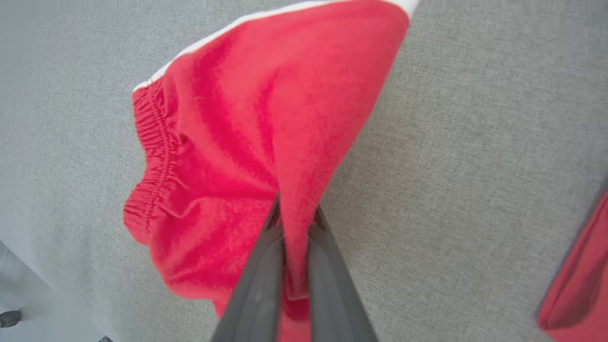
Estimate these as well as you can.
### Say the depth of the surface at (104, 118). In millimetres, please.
215

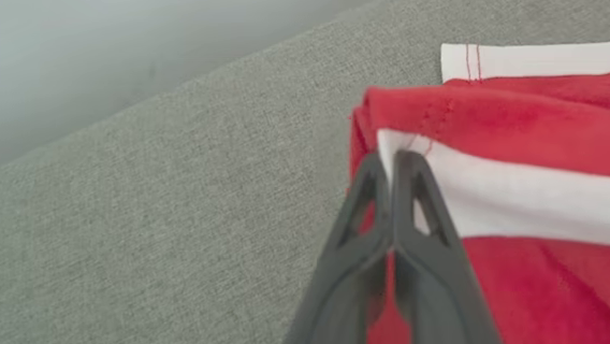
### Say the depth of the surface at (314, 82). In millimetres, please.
229

